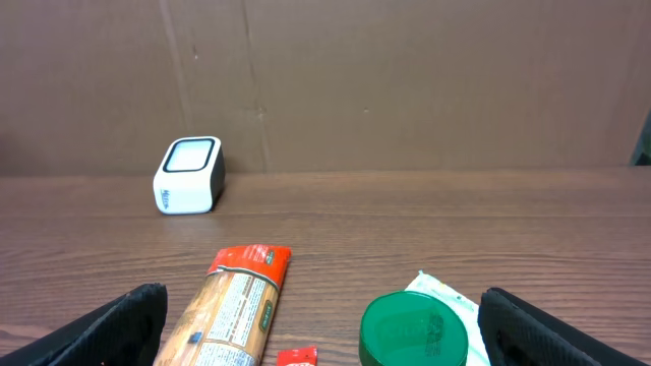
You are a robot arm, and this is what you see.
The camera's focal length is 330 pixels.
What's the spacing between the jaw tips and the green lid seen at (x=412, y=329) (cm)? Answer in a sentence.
That's about 12.8 centimetres.

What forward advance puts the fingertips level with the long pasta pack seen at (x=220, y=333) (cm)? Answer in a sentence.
It's 11.8 centimetres.

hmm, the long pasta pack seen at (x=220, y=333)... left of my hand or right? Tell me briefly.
Easy: left.

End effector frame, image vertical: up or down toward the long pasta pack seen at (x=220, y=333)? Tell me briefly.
Direction: down.

